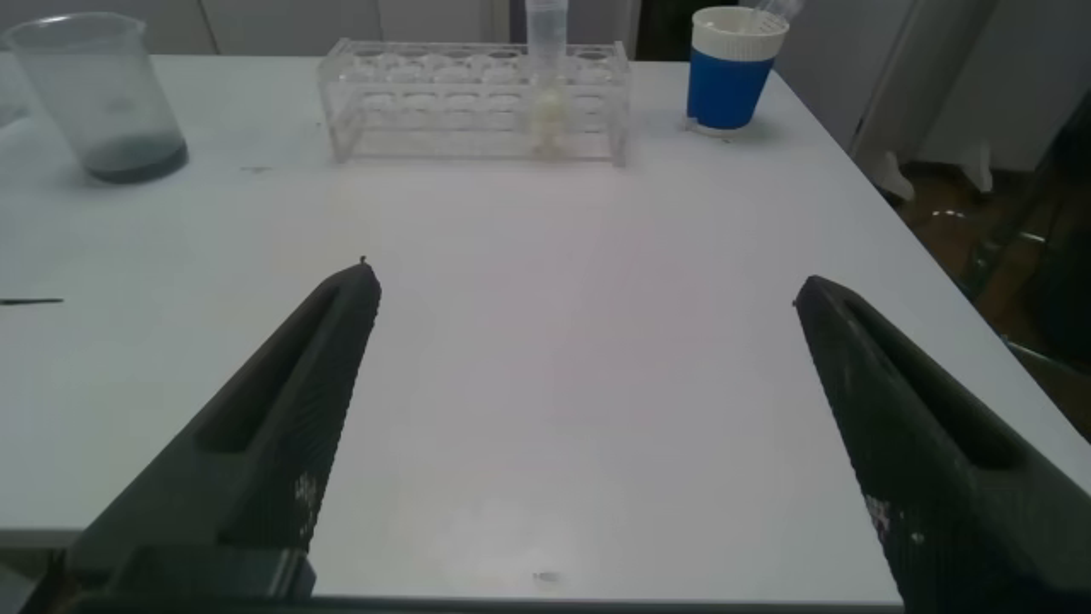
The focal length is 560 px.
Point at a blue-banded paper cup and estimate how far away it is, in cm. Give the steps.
Pixel: (733, 53)
Edges: (691, 69), (768, 73)
Size in the image = sqrt((768 - 691)**2 + (73 - 69)**2) = 77 px
Real size ~ 6.2 cm
Depth = focal length * real size / size in the image = 560 * 6.2 / 77 = 45.1 cm
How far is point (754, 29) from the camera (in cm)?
46.6
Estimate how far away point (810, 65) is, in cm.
146.3
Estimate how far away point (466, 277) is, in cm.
34.8
